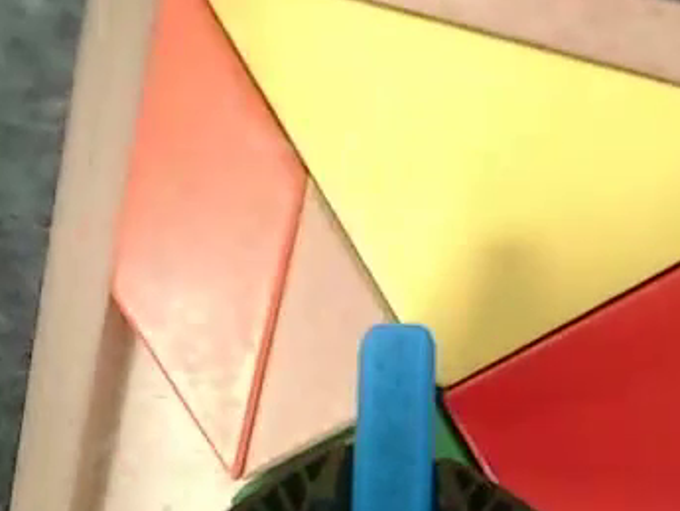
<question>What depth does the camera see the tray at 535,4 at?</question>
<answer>About 12.1 cm</answer>
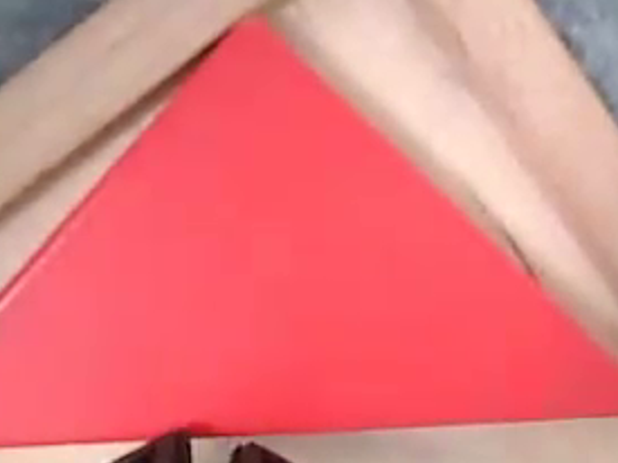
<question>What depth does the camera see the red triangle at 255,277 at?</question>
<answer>About 12.4 cm</answer>
